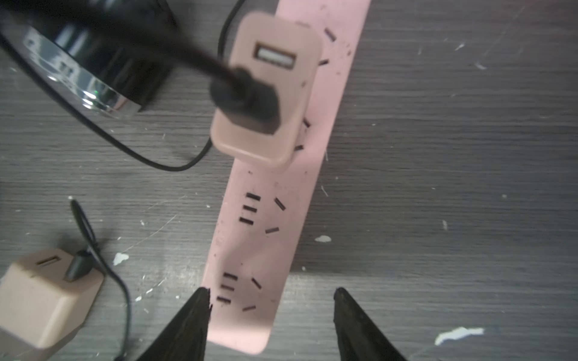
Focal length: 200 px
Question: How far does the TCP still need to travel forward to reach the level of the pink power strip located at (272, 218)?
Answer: 15 millimeters

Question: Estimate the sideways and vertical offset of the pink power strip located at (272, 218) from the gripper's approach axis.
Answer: left 4 millimeters, then up 31 millimeters

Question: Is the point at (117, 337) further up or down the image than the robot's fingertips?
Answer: down

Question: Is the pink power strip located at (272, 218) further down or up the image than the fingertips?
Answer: up

